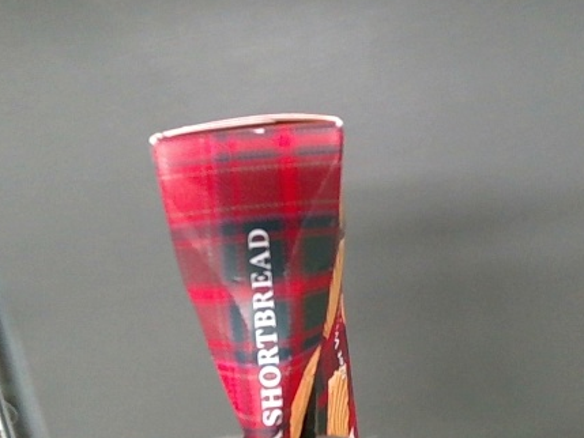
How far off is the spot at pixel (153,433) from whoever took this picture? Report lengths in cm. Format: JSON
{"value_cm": 62.0}
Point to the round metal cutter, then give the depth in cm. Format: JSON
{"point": null, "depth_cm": null}
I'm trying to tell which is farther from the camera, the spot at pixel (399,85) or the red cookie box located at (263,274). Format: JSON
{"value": "spot at pixel (399,85)"}
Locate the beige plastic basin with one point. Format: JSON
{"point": null}
